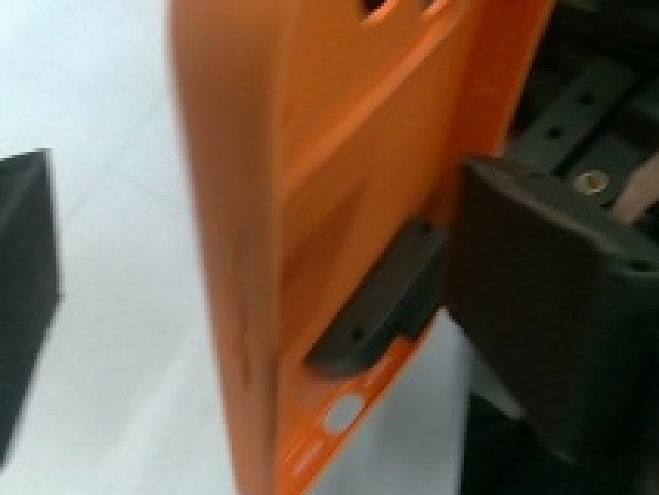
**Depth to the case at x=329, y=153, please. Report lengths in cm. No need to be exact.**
Somewhere near 11 centimetres.

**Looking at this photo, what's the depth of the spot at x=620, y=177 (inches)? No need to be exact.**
6 inches from the camera.

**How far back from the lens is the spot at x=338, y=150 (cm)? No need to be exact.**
Looks like 11 centimetres.

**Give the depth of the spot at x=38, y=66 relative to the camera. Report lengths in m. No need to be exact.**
0.34 metres from the camera.

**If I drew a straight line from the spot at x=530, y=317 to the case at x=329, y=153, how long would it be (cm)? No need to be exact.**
I'd say 4 centimetres.

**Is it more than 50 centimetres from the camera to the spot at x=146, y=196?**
no

